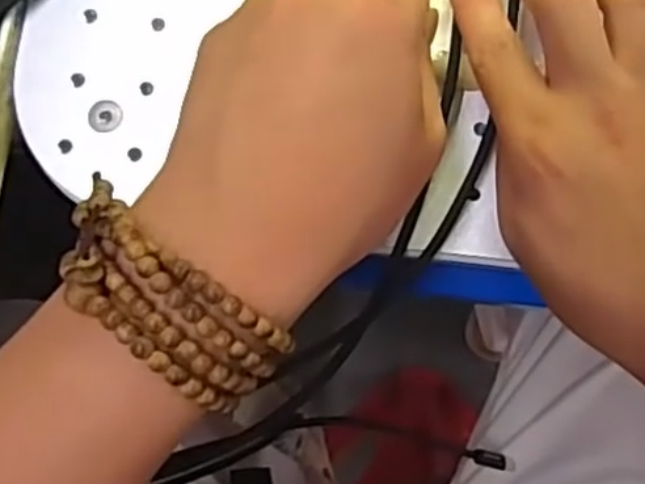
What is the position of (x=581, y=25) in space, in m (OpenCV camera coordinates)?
(0.081, -0.067, 0.246)

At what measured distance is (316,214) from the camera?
0.223 metres

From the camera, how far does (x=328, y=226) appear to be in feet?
0.738

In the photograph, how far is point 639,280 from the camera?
0.246 metres

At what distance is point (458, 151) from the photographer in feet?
1.001

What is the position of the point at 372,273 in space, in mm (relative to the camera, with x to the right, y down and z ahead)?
(21, 11, 307)

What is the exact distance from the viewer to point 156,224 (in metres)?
0.225

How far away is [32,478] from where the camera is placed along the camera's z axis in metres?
0.216

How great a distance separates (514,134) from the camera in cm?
25.8

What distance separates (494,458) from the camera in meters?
0.507

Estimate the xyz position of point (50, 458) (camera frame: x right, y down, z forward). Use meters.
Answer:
(-0.062, 0.050, 0.217)

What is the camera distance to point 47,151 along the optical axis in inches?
12.61
